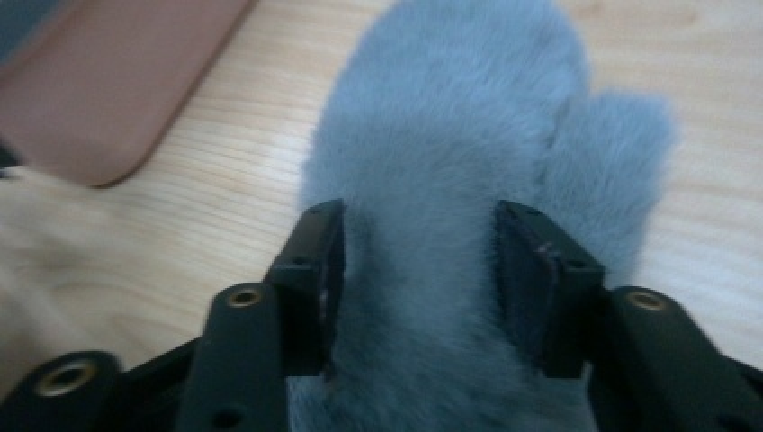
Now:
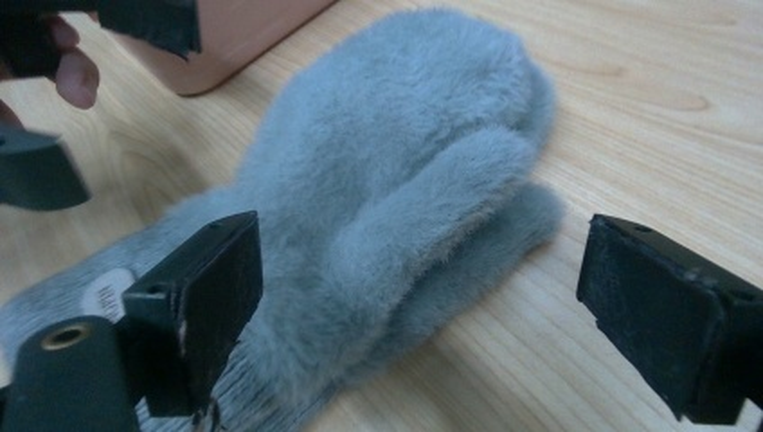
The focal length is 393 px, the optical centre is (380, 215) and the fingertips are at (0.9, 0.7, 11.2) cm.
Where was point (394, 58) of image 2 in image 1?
[447, 55]
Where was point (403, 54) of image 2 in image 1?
[454, 47]
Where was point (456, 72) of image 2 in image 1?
[523, 51]
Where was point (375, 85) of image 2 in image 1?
[450, 95]
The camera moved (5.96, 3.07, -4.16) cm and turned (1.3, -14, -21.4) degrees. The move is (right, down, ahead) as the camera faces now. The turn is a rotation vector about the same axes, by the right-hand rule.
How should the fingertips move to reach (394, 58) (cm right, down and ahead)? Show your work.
Match in image 1: (447, 55)
Lens distortion: small
With the camera's turn undone = (447, 55) rotated by (-1.3, 14, 21.4) degrees = (608, 108)
Disparity in x = 608 - 394 = 214 px
Pixels from centre = 608 - 380 = 228 px
Depth = (focal length · move right - pixels from centre · move ahead) / disparity = (393 · 5.96 - 228 · (-4.16)) / 214 = (2342.28 - (-948.48)) / 214 = 3290.76 / 214 = 15.4 cm
Right of the camera = (x - centre x) · depth / focal length = (394 - 380) · 15.4 / 393 = 0.5 cm
Down from the camera = (y - centre y) · depth / focal length = (58 - 215) · 15.4 / 393 = -6.2 cm
Offset = (right, down, depth) - fingertips = (0.5, -6.2, 15.4) - (0.9, 0.7, 11.2) = (-0.4, -6.9, 4.2) cm
Between the fingers? no
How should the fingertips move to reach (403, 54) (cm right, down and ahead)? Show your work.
Match in image 1: (454, 47)
Lens distortion: small
With the camera's turn undone = (454, 47) rotated by (-1.3, 14, 21.4) degrees = (619, 102)
Disparity in x = 619 - 403 = 216 px
Pixels from centre = 619 - 380 = 239 px
Depth = (focal length · move right - pixels from centre · move ahead) / disparity = (393 · 5.96 - 239 · (-4.16)) / 216 = (2342.28 - (-994.24)) / 216 = 3336.52 / 216 = 15.4 cm
Right of the camera = (x - centre x) · depth / focal length = (403 - 380) · 15.4 / 393 = 0.9 cm
Down from the camera = (y - centre y) · depth / focal length = (54 - 215) · 15.4 / 393 = -6.3 cm
Offset = (right, down, depth) - fingertips = (0.9, -6.3, 15.4) - (0.9, 0.7, 11.2) = (0.0, -7.0, 4.2) cm
Between the fingers? no
